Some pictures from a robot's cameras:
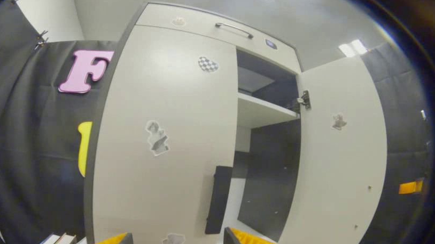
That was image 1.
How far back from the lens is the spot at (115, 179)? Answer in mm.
roughly 242 mm

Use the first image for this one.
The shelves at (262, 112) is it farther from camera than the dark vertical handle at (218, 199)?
yes

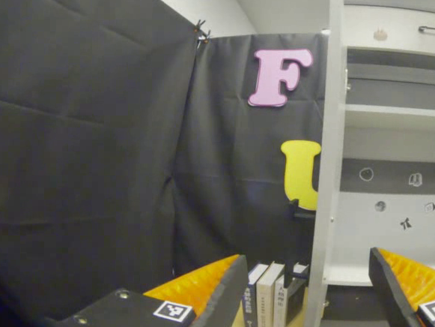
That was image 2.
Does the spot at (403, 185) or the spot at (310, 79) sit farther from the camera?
the spot at (310, 79)

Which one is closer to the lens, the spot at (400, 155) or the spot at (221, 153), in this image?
the spot at (400, 155)

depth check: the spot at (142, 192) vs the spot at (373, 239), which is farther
the spot at (142, 192)

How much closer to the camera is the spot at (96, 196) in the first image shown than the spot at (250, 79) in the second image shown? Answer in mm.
663 mm

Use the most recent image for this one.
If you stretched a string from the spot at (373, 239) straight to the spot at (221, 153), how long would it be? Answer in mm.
roughly 642 mm

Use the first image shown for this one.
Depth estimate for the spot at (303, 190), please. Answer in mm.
roughly 426 mm

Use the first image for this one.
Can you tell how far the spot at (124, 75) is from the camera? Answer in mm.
roughly 290 mm

